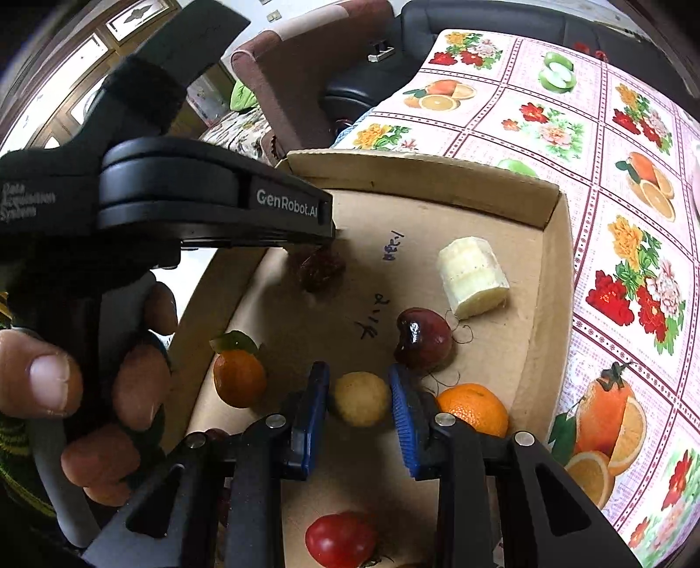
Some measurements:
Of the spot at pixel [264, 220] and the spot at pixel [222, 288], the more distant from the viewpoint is the spot at pixel [222, 288].
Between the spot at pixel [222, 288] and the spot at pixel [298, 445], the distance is 143 mm.
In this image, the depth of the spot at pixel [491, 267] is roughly 117 mm.
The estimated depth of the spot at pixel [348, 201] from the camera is 196 mm.
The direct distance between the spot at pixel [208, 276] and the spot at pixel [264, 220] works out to 131 mm.
